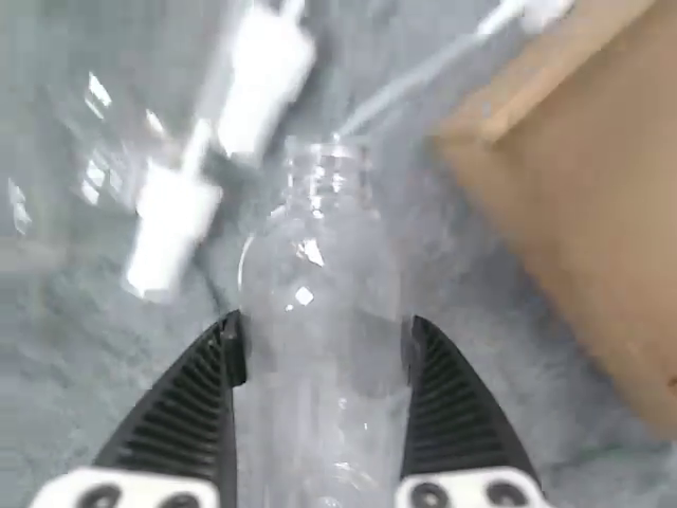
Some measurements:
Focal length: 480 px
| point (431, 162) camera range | 17.2 centimeters |
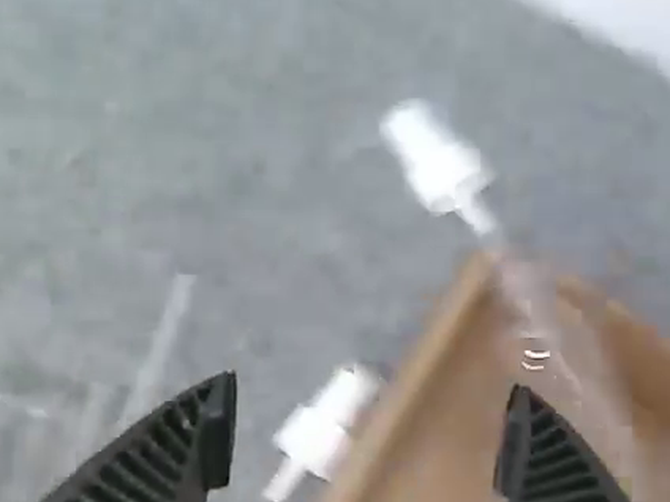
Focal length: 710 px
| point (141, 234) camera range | 29.1 centimeters |
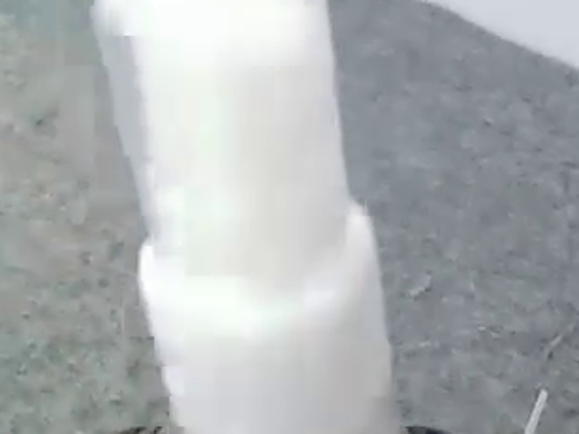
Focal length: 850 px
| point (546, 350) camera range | 35.7 centimeters |
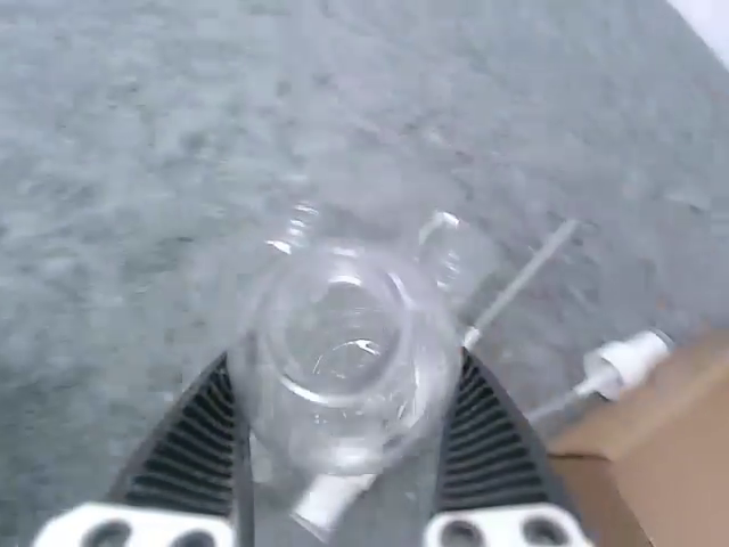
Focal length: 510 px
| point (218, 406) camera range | 10.3 centimeters |
